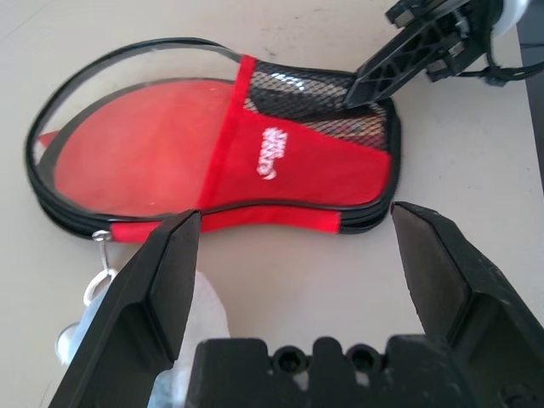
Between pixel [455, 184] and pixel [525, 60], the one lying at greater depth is pixel [525, 60].
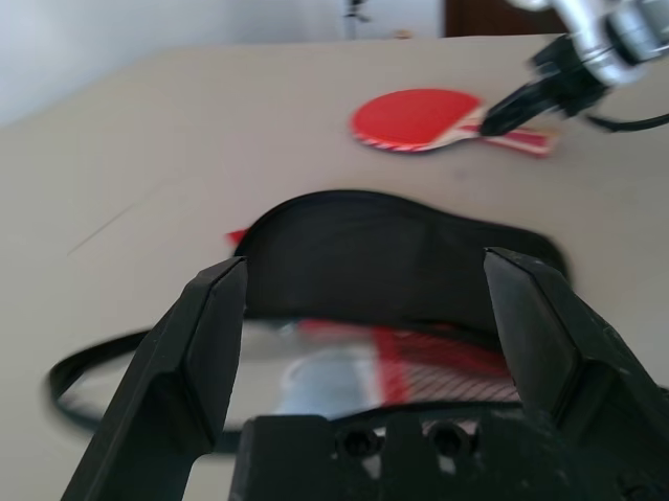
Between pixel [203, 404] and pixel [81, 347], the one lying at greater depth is pixel [81, 347].
